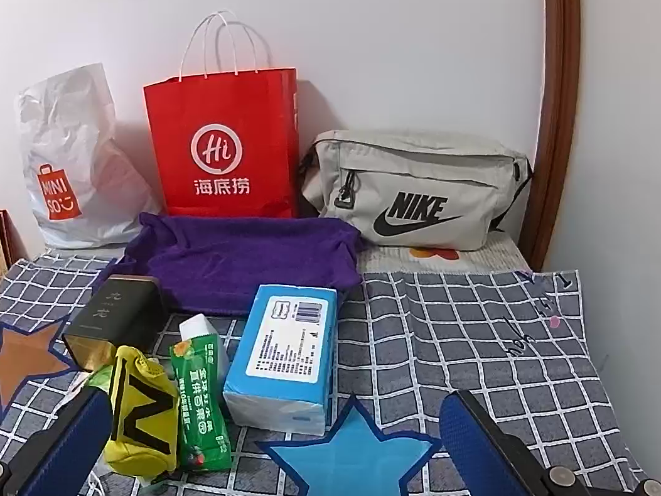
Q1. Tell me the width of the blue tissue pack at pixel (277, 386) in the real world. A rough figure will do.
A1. 9 centimetres

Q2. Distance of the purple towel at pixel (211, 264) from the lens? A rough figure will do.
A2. 59 centimetres

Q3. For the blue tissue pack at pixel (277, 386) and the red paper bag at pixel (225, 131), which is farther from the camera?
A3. the red paper bag

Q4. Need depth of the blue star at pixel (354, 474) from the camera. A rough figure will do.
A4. 30 centimetres

